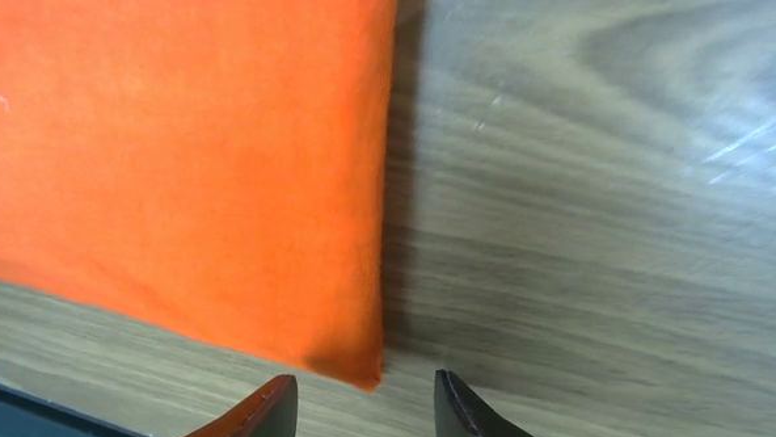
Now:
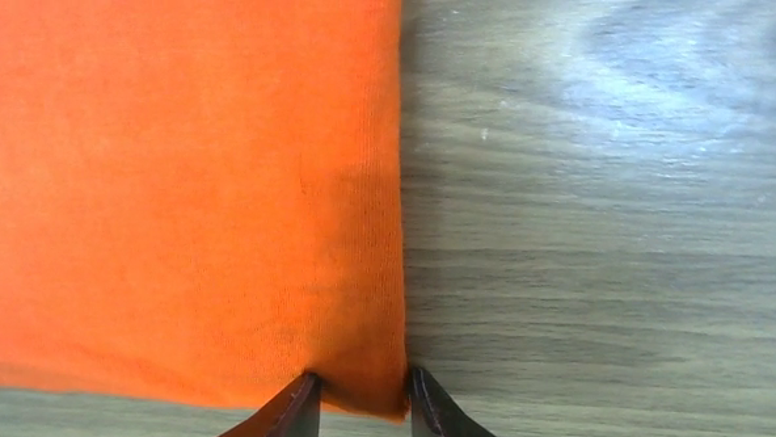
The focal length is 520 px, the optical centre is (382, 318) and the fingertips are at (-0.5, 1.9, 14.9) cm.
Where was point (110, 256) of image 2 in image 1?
[132, 187]
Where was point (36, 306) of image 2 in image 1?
[66, 221]
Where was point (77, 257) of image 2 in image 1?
[110, 181]
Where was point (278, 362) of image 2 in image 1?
[267, 312]
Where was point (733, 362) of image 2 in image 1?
[698, 396]
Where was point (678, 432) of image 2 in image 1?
out of view
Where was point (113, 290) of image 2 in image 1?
[131, 218]
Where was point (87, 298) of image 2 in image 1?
[114, 221]
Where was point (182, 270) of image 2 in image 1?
[191, 211]
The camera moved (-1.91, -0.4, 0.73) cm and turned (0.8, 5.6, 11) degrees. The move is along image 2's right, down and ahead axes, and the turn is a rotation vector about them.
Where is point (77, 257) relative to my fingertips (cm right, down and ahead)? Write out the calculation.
Match in image 1: (110, 181)
Lens distortion: small
Without the rotation = (110, 181) rotated by (-0.8, -5.6, -11) degrees = (20, 243)
Parallax in x = 20 - 77 = -57 px
Pixels from centre = 20 - 382 = -362 px
Depth = (focal length * move right - pixels from centre * move ahead) / parallax = (520 * (-1.91) - (-362) * 0.73) / (-57) = (-993.2 - (-264.26)) / (-57) = -728.94 / (-57) = 12.8 cm
Right of the camera = (x - centre x) * depth / focal length = (77 - 382) * 12.8 / 520 = -7.5 cm
Down from the camera = (y - centre y) * depth / focal length = (257 - 318) * 12.8 / 520 = -1.5 cm
Offset = (right, down, depth) - fingertips = (-7.5, -1.5, 12.8) - (-0.5, 1.9, 14.9) = (-7.0, -3.4, -2.1) cm
Would closing now pinch that exact spot? no
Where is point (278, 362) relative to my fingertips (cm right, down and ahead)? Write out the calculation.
Match in image 1: (267, 312)
Lens distortion: small
Without the rotation = (267, 312) rotated by (-0.8, -5.6, -11) degrees = (214, 347)
Parallax in x = 214 - 278 = -64 px
Pixels from centre = 214 - 382 = -168 px
Depth = (focal length * move right - pixels from centre * move ahead) / parallax = (520 * (-1.91) - (-168) * 0.73) / (-64) = (-993.2 - (-122.64)) / (-64) = -870.56 / (-64) = 13.6 cm
Right of the camera = (x - centre x) * depth / focal length = (278 - 382) * 13.6 / 520 = -2.7 cm
Down from the camera = (y - centre y) * depth / focal length = (362 - 318) * 13.6 / 520 = 1.2 cm
Offset = (right, down, depth) - fingertips = (-2.7, 1.2, 13.6) - (-0.5, 1.9, 14.9) = (-2.2, -0.7, -1.3) cm
Would closing now pinch that exact spot? maybe
